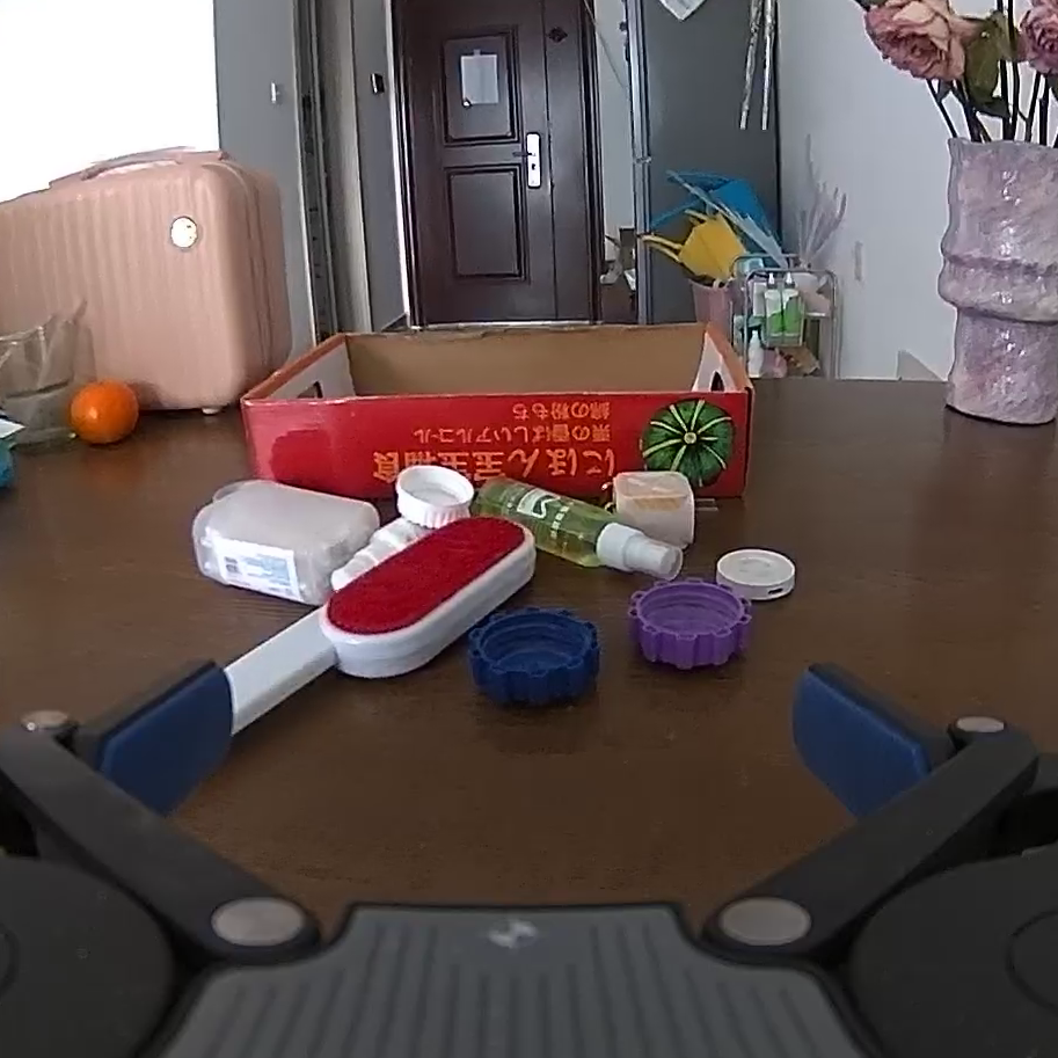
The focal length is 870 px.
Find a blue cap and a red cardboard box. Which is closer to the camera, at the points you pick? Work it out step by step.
Blue cap: at (527, 656), depth ≈ 34.8 cm
Red cardboard box: at (554, 406), depth ≈ 52.2 cm
Compare the depths: 34.8 < 52.2
Answer: blue cap
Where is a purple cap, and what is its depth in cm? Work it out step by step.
Pixel: (688, 625)
Edge pixels: (629, 623), (750, 623)
Span in the image = 750 - 629 = 121 px
Actual span ≈ 5.2 cm
Distance = focal length × actual span / span in the image = 870 × 5.2 / 121 = 37.4 cm
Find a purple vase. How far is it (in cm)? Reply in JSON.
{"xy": [1011, 243], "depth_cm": 60.1}
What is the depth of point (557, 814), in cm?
28.0
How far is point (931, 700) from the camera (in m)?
0.318
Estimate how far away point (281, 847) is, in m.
0.264
